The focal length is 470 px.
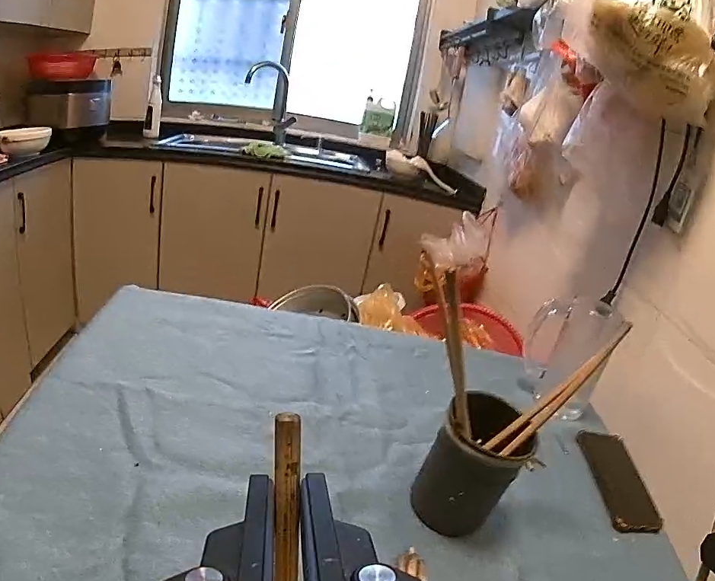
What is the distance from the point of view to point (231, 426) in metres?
0.40

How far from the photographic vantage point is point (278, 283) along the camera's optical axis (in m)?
1.60

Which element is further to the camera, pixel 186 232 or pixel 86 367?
pixel 186 232

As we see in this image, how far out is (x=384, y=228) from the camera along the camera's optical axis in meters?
1.55

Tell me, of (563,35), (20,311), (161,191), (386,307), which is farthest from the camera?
(161,191)

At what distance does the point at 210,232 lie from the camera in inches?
59.61

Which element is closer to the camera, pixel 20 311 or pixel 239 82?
pixel 20 311

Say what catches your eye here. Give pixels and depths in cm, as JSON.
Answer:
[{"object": "towel", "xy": [143, 455], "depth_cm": 34.0}]

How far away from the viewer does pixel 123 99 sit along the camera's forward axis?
1763mm

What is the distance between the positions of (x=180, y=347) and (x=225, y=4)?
1939 mm

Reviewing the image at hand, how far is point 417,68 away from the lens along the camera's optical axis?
1907 mm

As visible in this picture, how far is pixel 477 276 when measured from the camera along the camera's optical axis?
140.2 centimetres

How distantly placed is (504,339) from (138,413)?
0.83 metres

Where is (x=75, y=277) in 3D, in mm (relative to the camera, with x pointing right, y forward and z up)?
(-1052, 1535, 83)

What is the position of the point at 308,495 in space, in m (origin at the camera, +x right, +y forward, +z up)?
(-0.011, 0.105, -0.049)

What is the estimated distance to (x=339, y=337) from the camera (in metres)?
0.61

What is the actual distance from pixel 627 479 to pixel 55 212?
1.65m

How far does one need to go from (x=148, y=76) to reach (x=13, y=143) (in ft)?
2.76
